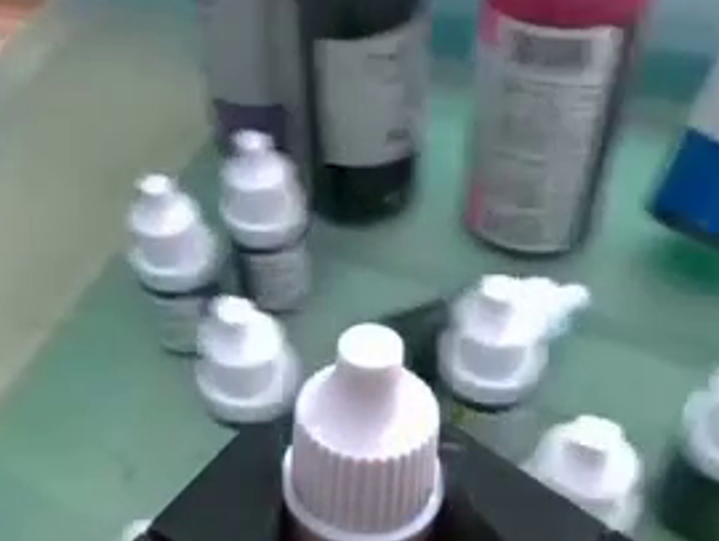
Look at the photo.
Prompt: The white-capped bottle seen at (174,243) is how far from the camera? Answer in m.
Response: Looks like 0.184m.

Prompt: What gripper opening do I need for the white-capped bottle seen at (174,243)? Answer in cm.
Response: 2.0cm, roughly.

